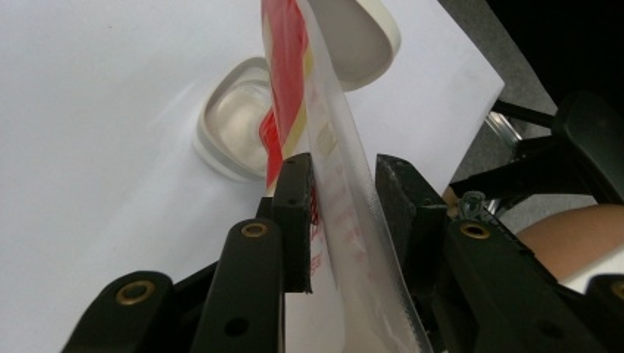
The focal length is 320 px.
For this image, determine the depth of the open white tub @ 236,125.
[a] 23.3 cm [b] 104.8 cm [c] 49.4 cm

[a] 23.3 cm

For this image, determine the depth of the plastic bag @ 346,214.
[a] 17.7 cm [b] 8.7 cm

[b] 8.7 cm

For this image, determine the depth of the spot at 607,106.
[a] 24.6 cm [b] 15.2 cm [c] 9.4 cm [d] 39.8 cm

[d] 39.8 cm

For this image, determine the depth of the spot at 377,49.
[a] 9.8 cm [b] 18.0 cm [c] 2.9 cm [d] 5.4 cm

[b] 18.0 cm

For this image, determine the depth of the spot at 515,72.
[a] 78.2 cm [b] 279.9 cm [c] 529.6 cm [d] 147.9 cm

[d] 147.9 cm

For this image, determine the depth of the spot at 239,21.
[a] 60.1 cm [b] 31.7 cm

[b] 31.7 cm

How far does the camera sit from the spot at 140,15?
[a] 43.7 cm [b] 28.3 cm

[b] 28.3 cm

